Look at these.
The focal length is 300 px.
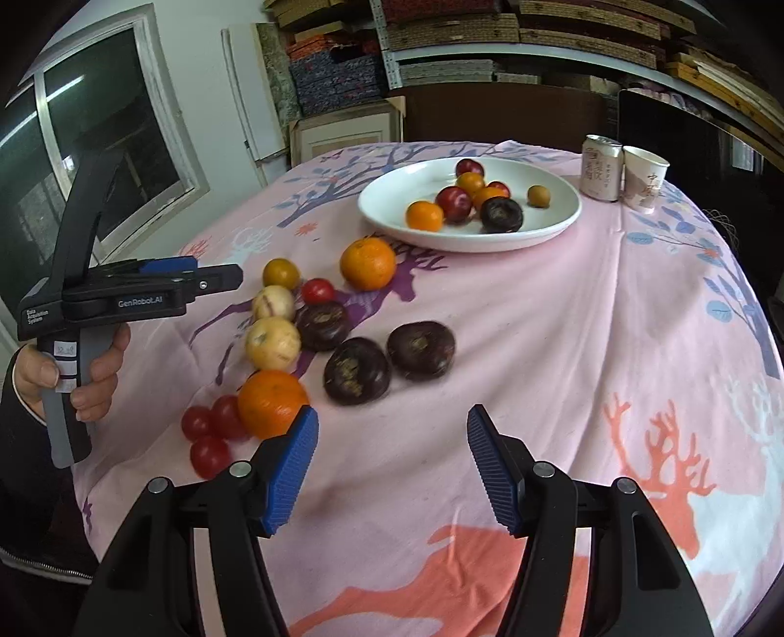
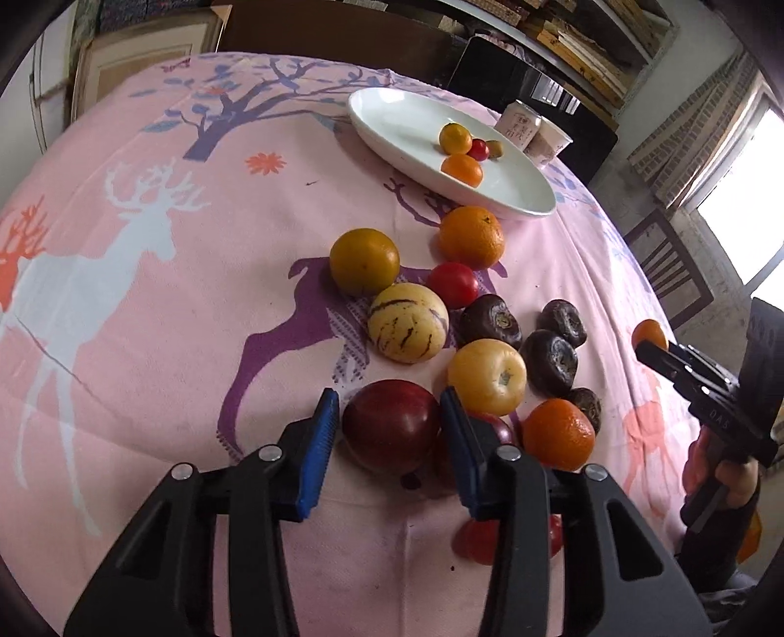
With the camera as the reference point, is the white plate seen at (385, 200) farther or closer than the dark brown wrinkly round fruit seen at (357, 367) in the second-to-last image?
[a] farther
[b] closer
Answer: [a]
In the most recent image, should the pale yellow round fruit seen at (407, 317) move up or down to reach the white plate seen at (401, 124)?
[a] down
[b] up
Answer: [b]
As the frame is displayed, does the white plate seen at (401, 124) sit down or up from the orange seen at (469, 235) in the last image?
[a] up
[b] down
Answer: [a]
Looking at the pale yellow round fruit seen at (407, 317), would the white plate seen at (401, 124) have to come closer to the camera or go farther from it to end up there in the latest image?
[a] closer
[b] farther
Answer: [a]
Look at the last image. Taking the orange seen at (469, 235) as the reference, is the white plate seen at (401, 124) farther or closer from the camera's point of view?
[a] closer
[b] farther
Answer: [b]
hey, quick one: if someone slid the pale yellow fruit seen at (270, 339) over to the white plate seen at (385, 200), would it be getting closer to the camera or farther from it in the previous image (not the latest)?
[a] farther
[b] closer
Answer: [a]
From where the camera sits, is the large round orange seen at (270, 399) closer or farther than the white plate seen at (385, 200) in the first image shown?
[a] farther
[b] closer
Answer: [b]
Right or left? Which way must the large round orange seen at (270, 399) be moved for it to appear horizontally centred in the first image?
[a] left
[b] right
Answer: [b]
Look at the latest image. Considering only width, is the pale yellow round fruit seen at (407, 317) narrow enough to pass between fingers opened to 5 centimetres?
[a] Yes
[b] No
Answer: [a]
